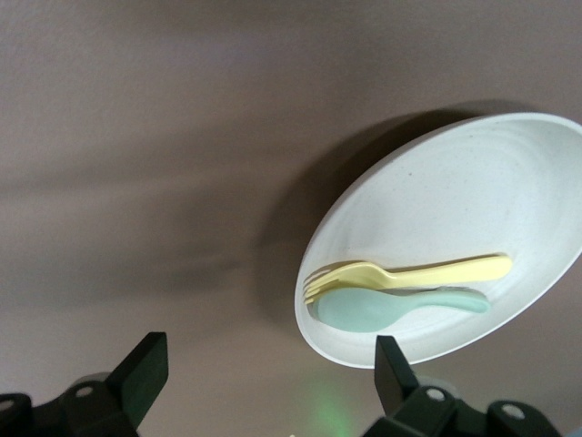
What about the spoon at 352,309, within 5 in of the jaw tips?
yes
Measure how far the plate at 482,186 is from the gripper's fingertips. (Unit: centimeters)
around 15.7 cm
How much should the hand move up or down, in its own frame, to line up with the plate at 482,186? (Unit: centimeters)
up: 8.0 cm
